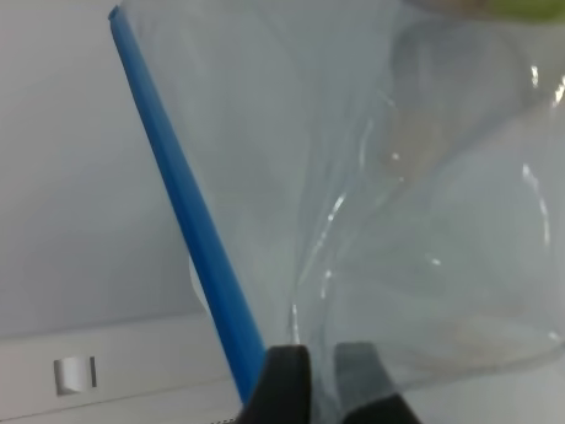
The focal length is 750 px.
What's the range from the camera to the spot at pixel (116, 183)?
~71.3 cm
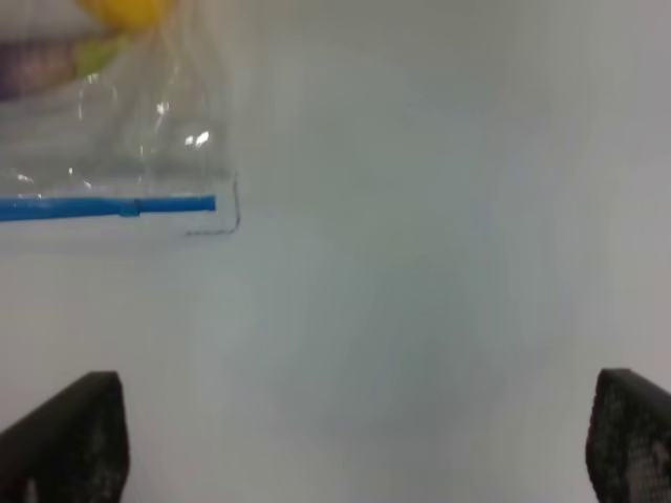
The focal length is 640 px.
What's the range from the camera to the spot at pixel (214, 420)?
~37.7 cm
